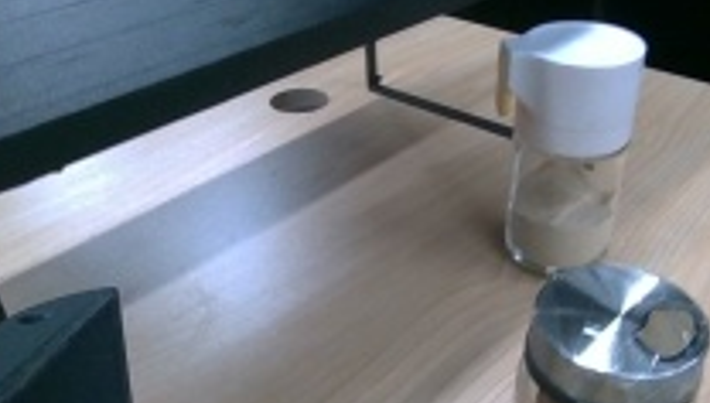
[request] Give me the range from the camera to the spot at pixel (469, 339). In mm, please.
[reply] 456 mm
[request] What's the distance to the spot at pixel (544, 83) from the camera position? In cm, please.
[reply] 42.1 cm
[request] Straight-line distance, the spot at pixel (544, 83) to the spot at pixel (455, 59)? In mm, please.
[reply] 477 mm
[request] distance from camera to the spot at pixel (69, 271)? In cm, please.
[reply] 53.3 cm
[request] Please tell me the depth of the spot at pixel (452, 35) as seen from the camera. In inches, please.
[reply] 37.8 in
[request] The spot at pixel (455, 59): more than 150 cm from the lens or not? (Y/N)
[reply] N
